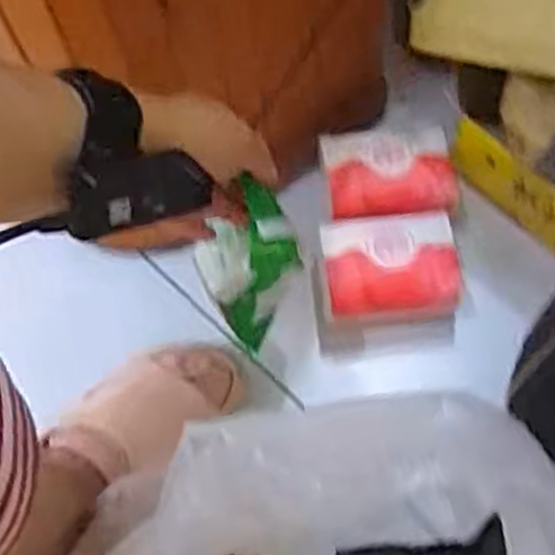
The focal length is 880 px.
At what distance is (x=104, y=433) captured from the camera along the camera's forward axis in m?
0.70

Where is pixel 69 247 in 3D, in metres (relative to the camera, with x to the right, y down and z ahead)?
(-0.187, -0.028, 0.808)

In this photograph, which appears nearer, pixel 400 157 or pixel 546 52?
pixel 546 52

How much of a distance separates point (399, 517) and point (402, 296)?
7.02 inches

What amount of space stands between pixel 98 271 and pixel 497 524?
0.41 meters

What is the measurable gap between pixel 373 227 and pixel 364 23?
175 millimetres

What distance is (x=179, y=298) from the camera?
83.2 centimetres

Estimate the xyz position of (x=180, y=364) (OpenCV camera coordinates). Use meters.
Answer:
(-0.080, 0.071, 0.746)

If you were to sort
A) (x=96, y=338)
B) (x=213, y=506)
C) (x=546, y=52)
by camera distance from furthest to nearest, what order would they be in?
(x=96, y=338) → (x=546, y=52) → (x=213, y=506)

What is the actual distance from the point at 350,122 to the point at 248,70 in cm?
14.8

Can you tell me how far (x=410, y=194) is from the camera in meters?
0.80

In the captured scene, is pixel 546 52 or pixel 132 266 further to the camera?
pixel 132 266

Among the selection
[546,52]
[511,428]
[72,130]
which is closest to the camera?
[72,130]

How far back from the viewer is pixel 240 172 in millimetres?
554

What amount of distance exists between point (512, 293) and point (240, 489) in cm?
39.0

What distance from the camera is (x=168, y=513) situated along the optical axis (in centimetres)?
53.2

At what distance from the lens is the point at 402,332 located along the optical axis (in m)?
0.80

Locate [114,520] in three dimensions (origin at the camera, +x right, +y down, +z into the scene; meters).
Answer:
(-0.110, 0.164, 0.618)

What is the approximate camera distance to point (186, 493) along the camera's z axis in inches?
20.91

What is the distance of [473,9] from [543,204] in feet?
0.70

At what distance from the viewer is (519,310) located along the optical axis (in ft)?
2.68

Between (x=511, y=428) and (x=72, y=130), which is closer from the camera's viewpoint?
(x=72, y=130)

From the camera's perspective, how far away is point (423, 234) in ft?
2.48
